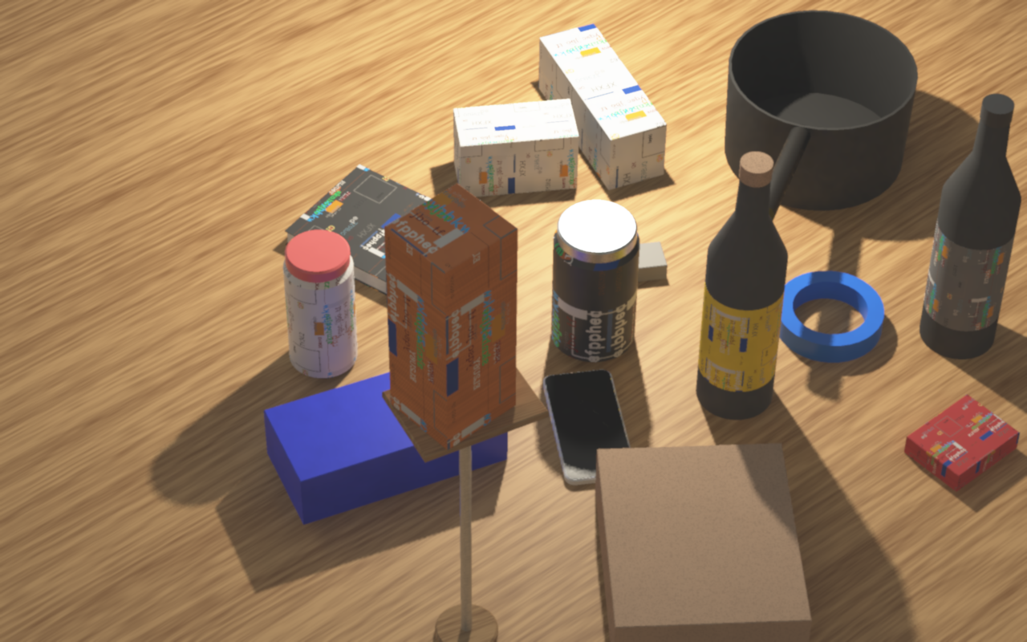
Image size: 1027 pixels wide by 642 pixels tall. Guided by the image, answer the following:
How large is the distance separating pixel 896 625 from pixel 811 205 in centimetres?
56.1

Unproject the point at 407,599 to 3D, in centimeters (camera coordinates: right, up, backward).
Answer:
(-9.7, -25.4, -237.7)

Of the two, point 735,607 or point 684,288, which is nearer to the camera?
point 735,607

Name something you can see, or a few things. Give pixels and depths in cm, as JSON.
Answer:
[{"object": "phone", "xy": [584, 420], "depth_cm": 252.6}]

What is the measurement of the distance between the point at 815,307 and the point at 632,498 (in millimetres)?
377

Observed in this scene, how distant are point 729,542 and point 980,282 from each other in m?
0.394

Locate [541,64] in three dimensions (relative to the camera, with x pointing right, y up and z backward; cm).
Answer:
(3.1, 28.3, -286.8)

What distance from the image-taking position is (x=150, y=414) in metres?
2.539

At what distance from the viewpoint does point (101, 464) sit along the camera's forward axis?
249.2cm

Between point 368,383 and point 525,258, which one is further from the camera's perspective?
point 525,258

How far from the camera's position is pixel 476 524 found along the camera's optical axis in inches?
96.12

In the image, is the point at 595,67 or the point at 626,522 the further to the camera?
the point at 595,67

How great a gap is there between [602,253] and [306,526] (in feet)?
1.259

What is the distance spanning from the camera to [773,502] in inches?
93.83

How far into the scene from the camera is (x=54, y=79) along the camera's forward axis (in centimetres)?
290.1

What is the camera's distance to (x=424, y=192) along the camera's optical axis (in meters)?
2.773

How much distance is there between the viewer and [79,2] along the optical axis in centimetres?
300.1

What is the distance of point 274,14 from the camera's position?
298.8 cm
